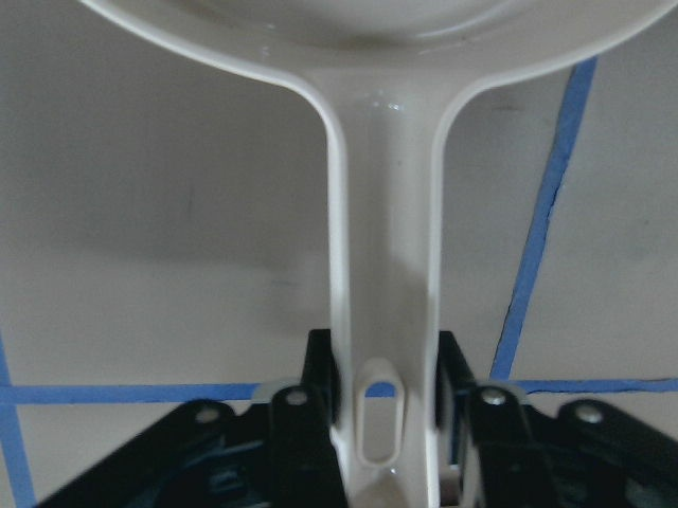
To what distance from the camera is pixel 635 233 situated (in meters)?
0.226

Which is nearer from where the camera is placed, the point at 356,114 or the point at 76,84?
the point at 356,114

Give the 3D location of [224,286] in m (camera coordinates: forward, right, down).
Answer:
(0.208, -0.051, 0.014)

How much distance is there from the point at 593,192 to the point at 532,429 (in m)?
0.145

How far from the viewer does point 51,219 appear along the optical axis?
0.621ft

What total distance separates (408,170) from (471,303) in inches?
4.26

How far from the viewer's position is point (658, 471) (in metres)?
0.088

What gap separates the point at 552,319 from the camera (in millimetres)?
237

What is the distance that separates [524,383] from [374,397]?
0.415ft

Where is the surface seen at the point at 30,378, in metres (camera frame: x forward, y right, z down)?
(0.210, -0.135, 0.054)

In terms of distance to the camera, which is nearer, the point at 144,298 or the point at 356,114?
the point at 356,114

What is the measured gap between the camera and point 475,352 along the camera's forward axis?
23.7 cm

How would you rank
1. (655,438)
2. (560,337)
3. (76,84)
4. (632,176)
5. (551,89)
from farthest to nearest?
1. (560,337)
2. (632,176)
3. (551,89)
4. (76,84)
5. (655,438)

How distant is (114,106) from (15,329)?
0.339 feet

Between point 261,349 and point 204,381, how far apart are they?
3.0 centimetres

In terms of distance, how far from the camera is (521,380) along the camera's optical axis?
246 millimetres

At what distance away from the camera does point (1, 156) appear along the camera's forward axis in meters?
0.178

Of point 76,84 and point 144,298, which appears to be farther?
point 144,298

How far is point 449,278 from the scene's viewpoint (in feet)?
0.729

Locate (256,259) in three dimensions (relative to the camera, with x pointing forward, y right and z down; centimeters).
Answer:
(20.6, -3.7, 0.3)

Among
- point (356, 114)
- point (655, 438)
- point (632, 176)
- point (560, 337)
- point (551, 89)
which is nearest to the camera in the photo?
point (655, 438)

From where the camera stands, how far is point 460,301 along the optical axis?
0.227 meters

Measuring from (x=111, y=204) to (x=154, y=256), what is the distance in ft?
0.085
